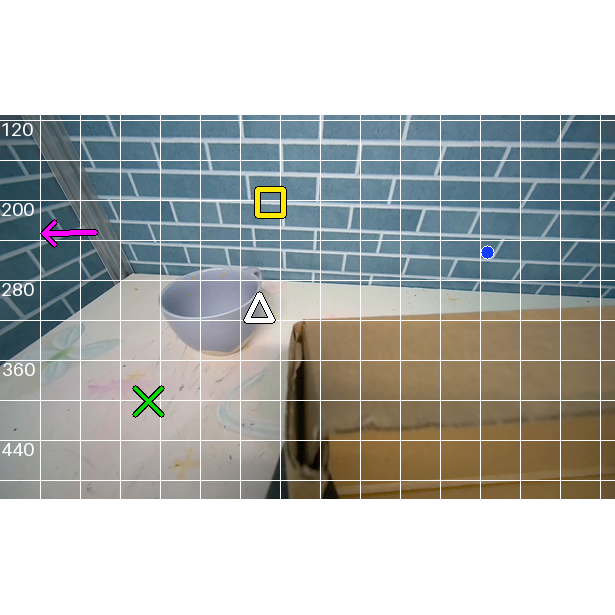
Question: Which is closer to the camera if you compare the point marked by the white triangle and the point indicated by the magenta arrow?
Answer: The point marked by the white triangle

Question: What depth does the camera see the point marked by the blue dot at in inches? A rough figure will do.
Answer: About 17 inches

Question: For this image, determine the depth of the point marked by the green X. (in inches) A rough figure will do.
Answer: About 9 inches

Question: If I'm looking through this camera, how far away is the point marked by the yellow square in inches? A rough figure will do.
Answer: About 16 inches

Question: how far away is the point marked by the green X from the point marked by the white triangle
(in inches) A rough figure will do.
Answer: About 6 inches

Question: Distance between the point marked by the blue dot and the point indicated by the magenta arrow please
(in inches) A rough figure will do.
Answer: About 32 inches

